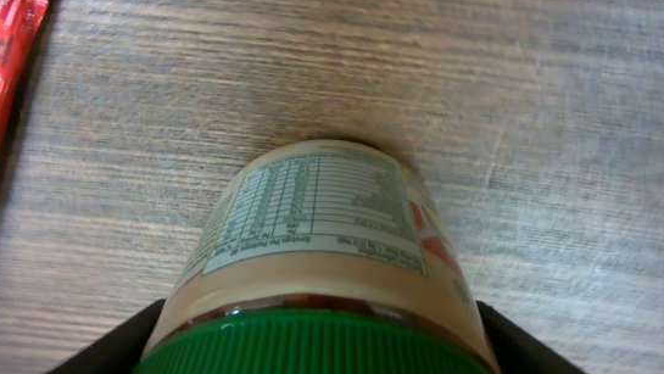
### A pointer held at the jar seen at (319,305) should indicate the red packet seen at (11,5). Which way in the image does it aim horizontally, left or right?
left

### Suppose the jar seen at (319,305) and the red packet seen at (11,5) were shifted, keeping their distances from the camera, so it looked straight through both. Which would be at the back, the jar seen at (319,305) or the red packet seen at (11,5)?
the red packet

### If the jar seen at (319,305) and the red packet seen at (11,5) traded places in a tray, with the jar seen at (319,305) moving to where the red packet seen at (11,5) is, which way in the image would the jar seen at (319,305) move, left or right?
left

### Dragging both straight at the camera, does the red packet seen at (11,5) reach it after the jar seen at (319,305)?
yes

